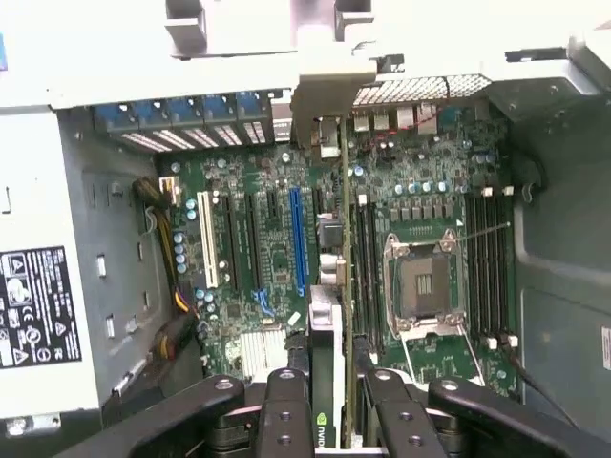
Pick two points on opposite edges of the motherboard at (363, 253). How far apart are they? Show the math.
Real size ≈ 31.8 cm
Endpoints: (176, 259), (512, 249)
Apparent size = √((512 − 176)² + (259 − 249)²) = 336 px
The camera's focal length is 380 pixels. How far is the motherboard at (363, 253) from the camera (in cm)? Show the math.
Distance = focal length × real size / apparent size = 380 × 31.8 / 336 = 36.0 cm
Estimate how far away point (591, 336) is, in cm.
27.9
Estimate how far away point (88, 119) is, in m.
0.224
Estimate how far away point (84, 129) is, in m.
0.220
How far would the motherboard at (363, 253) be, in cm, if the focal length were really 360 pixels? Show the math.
Distance = focal length × real size / apparent size = 360 × 31.8 / 336 = 34.1 cm
